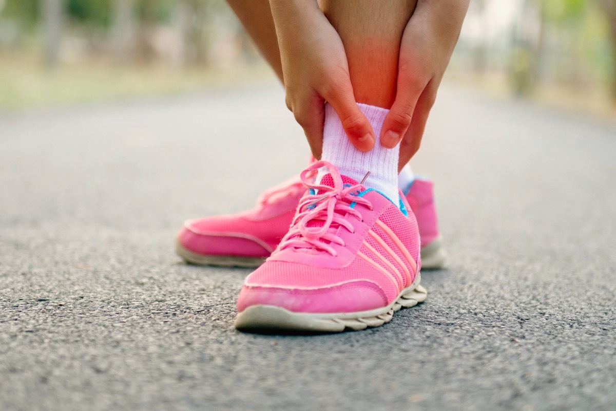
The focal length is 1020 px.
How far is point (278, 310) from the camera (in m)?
0.84
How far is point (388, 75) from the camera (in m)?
0.94
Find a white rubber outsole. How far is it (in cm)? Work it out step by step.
Pixel: (327, 319)
Endpoints: (234, 324), (425, 299)
Size in the image = √((425 − 234)² + (324 − 299)²) = 193 px
Actual size ≈ 16.0 cm
Distance = focal length × actual size ÷ size in the image = 1020 × 16.0 ÷ 193 = 84.6 cm
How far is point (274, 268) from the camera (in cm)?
87.7
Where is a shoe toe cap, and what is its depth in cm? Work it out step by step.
Pixel: (316, 297)
Endpoints: (238, 297), (386, 297)
Size in the image = 386 − 238 = 148 px
Actual size ≈ 12.4 cm
Distance = focal length × actual size ÷ size in the image = 1020 × 12.4 ÷ 148 = 85.5 cm
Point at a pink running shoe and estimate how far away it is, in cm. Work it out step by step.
Pixel: (275, 223)
Endpoints: (177, 237), (434, 216)
Size in the image = √((434 − 177)² + (237 − 216)²) = 258 px
Actual size ≈ 28.4 cm
Distance = focal length × actual size ÷ size in the image = 1020 × 28.4 ÷ 258 = 112.3 cm
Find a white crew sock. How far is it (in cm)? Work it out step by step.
Pixel: (361, 160)
Endpoints: (326, 104), (397, 204)
Size in the image = √((397 − 326)² + (204 − 104)²) = 123 px
Actual size ≈ 11.5 cm
Distance = focal length × actual size ÷ size in the image = 1020 × 11.5 ÷ 123 = 95.4 cm
